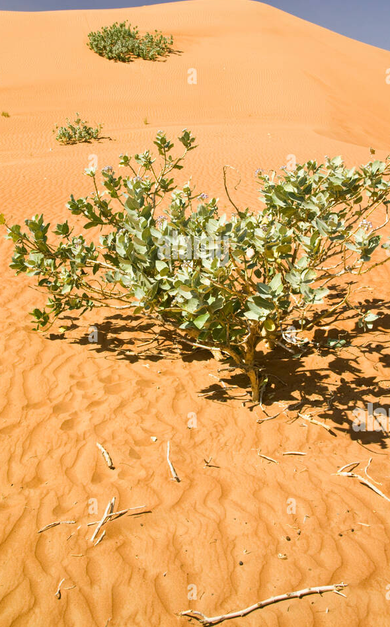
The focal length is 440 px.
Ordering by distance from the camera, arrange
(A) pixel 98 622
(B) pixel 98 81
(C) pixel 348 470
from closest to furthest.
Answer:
(A) pixel 98 622
(C) pixel 348 470
(B) pixel 98 81

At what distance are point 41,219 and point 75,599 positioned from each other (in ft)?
8.57

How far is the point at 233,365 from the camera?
3.72 metres

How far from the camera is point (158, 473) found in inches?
113

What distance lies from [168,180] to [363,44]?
4203 cm

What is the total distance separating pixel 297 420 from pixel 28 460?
184cm

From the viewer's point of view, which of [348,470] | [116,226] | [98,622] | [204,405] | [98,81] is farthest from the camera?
[98,81]

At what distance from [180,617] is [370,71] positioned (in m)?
34.8

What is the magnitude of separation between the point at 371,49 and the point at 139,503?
43178 millimetres

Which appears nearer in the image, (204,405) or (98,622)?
(98,622)

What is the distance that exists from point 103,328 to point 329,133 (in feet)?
51.4

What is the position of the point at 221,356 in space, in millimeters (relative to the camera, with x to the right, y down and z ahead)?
(215, 350, 3717)

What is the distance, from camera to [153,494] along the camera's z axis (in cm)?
273

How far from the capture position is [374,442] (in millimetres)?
3014

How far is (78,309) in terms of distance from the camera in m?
5.10

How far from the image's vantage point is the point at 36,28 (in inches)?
1209

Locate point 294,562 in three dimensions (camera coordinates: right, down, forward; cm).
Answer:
(50, 124, 234)

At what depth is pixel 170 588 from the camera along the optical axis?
226 centimetres

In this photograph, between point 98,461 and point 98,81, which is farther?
point 98,81

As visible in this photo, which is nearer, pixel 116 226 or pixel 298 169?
pixel 298 169

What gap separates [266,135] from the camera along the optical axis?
50.0ft

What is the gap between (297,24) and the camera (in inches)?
1408

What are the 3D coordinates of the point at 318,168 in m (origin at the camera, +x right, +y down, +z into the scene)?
(1.12, -1.31, 3.95)
